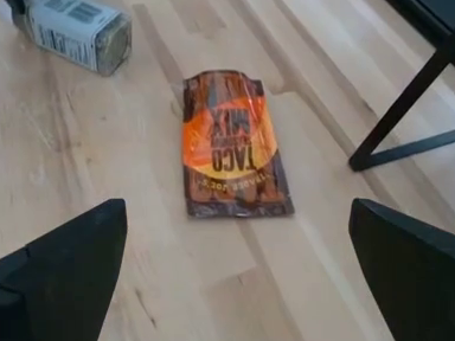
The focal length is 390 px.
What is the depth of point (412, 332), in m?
0.083
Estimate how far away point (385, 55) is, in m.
0.419
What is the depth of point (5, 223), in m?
0.253
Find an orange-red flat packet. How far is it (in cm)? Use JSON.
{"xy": [232, 159], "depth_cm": 29.9}
